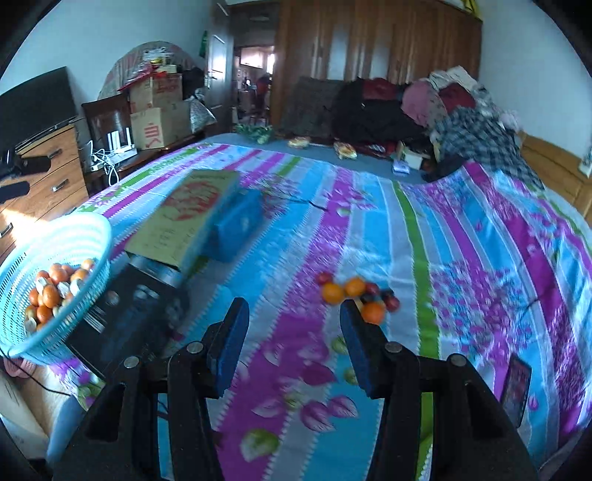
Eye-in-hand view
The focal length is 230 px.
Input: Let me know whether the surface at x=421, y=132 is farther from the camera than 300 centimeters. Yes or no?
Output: no
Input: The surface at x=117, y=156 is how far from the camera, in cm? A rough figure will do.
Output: 110
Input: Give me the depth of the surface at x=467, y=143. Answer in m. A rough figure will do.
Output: 0.77
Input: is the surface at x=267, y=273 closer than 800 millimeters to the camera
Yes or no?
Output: yes
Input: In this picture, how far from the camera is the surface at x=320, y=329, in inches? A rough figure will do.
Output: 13
